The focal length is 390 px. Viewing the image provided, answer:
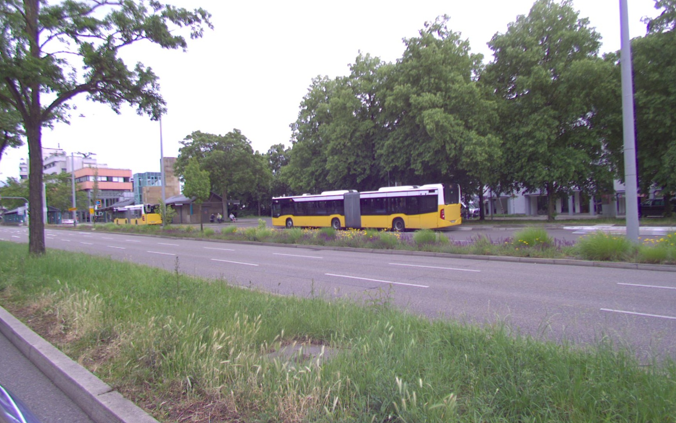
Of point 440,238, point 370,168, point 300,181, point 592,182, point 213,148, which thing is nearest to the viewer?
point 440,238

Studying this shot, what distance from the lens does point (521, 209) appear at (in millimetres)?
55983

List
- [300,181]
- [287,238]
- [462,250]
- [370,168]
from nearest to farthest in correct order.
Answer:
[462,250]
[287,238]
[370,168]
[300,181]

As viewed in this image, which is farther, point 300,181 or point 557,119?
point 300,181

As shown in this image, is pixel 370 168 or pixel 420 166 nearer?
pixel 420 166

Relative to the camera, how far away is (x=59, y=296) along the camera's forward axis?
20.2 ft

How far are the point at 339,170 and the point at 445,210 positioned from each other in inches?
421

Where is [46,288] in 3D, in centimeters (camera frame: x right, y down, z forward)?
(-544, 140, 716)

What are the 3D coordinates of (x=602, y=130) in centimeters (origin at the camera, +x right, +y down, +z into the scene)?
(1766, -527, 2674)

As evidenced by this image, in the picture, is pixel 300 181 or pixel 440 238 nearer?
pixel 440 238

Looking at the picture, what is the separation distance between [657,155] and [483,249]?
70.4 ft

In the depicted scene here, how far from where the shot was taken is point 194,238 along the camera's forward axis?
28.2m

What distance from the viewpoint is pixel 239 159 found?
54.4m

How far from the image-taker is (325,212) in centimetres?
3184

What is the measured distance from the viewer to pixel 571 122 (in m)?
28.8

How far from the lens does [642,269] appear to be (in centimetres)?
1066

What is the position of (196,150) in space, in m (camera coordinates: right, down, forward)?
(-20.39, -8.46, 55.68)

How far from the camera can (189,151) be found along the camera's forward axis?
52049 millimetres

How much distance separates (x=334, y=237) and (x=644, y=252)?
41.2ft

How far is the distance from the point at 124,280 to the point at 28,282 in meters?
1.79

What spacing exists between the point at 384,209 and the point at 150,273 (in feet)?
73.1

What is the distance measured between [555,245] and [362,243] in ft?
25.0

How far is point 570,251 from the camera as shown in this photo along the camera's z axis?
1319 centimetres
